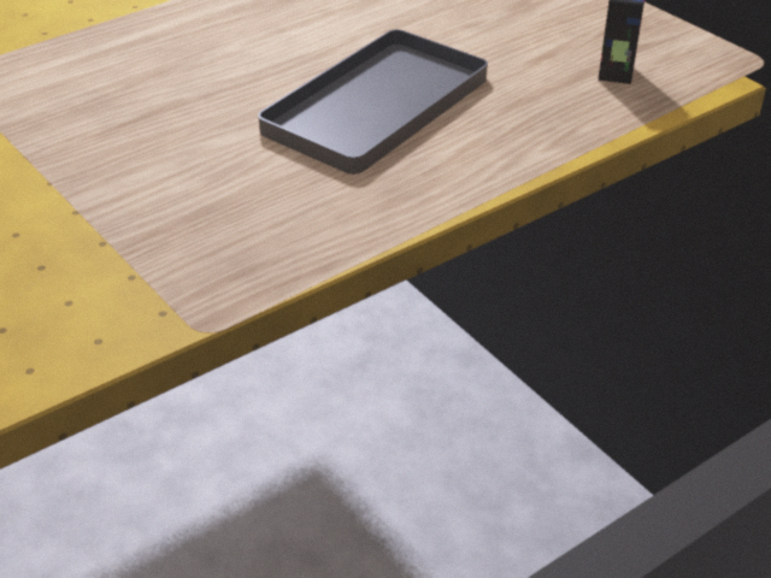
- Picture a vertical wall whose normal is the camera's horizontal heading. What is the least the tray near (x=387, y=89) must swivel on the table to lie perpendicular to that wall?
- 37°
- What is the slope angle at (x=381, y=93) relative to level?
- 0°
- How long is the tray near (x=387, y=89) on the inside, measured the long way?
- 7.1 inches
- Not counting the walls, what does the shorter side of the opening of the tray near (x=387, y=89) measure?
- 3.9 inches
